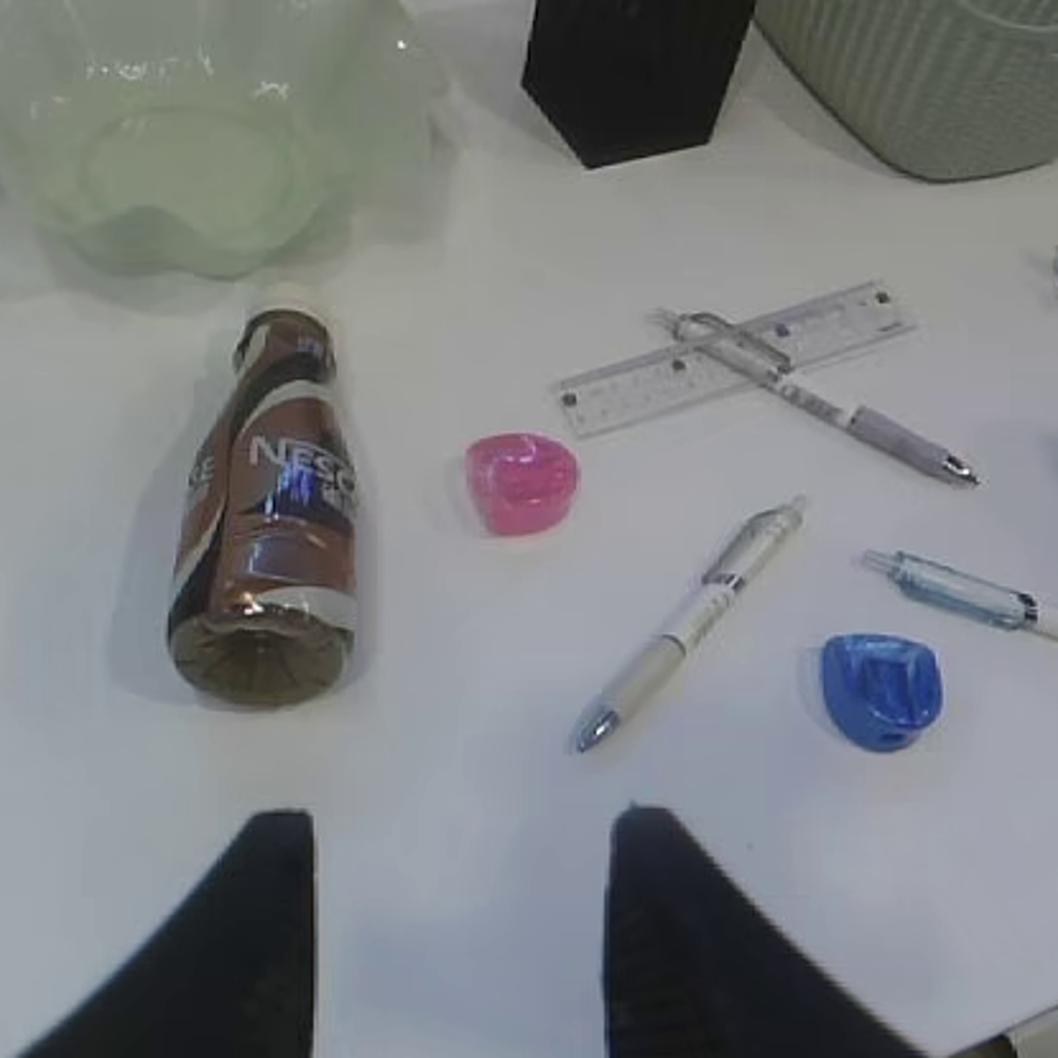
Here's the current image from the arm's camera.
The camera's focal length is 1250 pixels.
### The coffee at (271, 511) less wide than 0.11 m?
yes

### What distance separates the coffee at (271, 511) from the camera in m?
0.388 m

